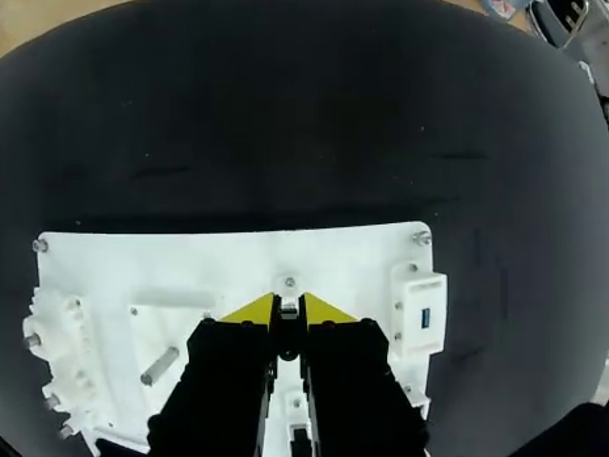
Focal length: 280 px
Question: If I'm looking through this camera, how far away is the surface at column 230, row 193?
[A] 31 cm [B] 16 cm
Answer: [B]

Question: How far off is the surface at column 221, row 290 from whoever took this picture?
[A] 15 cm [B] 46 cm [C] 27 cm
Answer: [A]

Question: Find the depth of the surface at column 386, row 285.
[A] 2 cm [B] 16 cm [C] 8 cm [D] 4 cm
Answer: [B]

